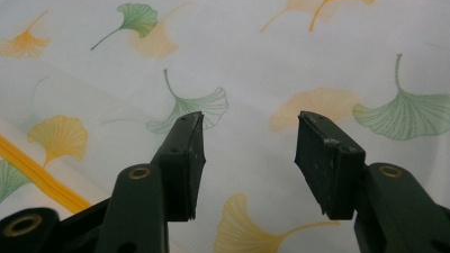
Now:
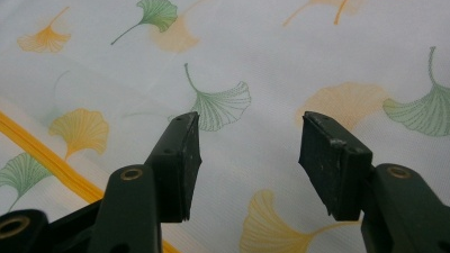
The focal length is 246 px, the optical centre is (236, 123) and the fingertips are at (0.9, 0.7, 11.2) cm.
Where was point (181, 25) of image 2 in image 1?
[161, 30]
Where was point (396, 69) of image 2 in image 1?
[366, 75]
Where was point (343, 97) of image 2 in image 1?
[316, 102]
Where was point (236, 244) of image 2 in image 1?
[211, 247]
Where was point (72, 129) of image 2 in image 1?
[51, 136]
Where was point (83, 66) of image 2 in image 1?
[63, 72]
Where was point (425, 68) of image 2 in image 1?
[392, 74]
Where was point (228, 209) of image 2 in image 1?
[204, 213]
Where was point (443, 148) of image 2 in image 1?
[404, 152]
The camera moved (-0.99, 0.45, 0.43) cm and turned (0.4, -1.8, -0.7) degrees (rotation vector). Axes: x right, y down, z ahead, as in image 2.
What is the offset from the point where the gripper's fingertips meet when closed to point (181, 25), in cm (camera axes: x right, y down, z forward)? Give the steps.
In image 1: (161, 30)
Lens distortion: small, but the shift is too small to rely on once the turn is undone
Depth ≈ 20.0 cm
Right of the camera = (x − centre x) × depth / focal length = (181 − 236) × 20.0 / 246 = -4.5 cm
Down from the camera = (y − centre y) × depth / focal length = (25 − 123) × 20.0 / 246 = -8.0 cm
Offset = (right, down, depth) − fingertips = (-4.5, -8.0, 20.0) − (0.9, 0.7, 11.2) = (-5.4, -8.7, 8.8) cm
Between the fingers? no
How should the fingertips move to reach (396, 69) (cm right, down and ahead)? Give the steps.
In image 1: (366, 75)
Lens distortion: small
With the camera's turn undone = (366, 75) rotated by (-0.4, 1.8, 0.7) degrees = (376, 78)
Disparity in x = 376 − 396 = -20 px
Pixels from centre = 376 − 236 = 140 px
Depth = (focal length × move right − pixels from centre × move ahead) / disparity = (246 × (-0.99) − 140 × 0.43) / (-20) = (-243.54 − 60.2) / (-20) = -303.74 / (-20) = 15.2 cm
Right of the camera = (x − centre x) × depth / focal length = (396 − 236) × 15.2 / 246 = 9.9 cm
Down from the camera = (y − centre y) × depth / focal length = (69 − 123) × 15.2 / 246 = -3.3 cm
Offset = (right, down, depth) − fingertips = (9.9, -3.3, 15.2) − (0.9, 0.7, 11.2) = (9.0, -4.0, 4.0) cm
Between the fingers? no
